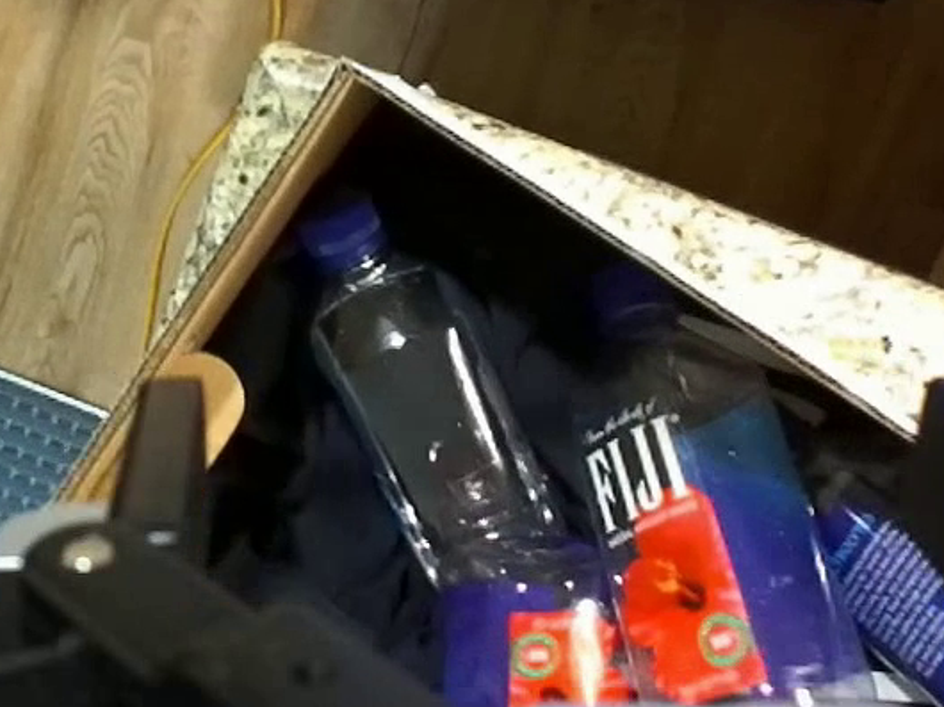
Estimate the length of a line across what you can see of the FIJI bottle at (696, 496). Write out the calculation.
Actual size ≈ 6.9 cm
Edge pixels: (602, 529), (791, 463)
Apparent size = √((791 − 602)² + (529 − 463)²) = 200 px
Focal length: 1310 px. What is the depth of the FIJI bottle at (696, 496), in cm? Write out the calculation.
Distance = focal length × actual size / apparent size = 1310 × 6.9 / 200 = 45.2 cm
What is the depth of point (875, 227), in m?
1.422
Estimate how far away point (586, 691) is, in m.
0.455
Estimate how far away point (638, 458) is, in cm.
44.9
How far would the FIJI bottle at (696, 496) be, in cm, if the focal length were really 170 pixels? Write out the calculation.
Distance = focal length × actual size / apparent size = 170 × 6.9 / 200 = 5.9 cm
